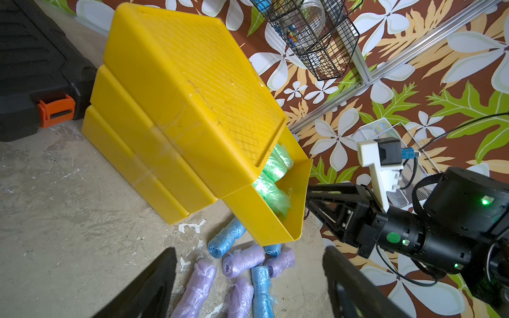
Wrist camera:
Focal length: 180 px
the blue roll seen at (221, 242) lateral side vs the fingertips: left
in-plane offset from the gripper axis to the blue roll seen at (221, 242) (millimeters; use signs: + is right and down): (-60, 209)
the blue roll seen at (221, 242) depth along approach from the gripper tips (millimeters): 177
